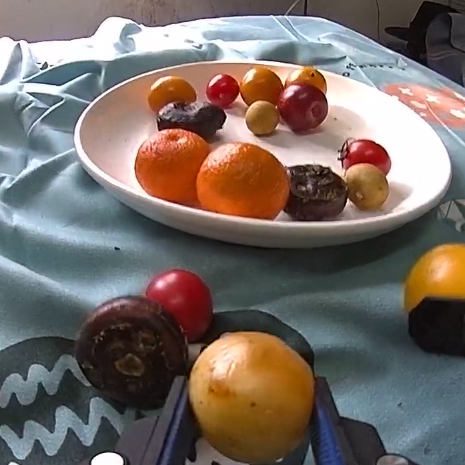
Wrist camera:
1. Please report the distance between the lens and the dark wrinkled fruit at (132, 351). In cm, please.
~14 centimeters
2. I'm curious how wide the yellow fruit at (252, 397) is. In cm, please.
~3 centimeters
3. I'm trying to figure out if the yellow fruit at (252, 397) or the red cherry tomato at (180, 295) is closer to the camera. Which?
The yellow fruit
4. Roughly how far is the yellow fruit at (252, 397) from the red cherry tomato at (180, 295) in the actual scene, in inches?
~3 inches
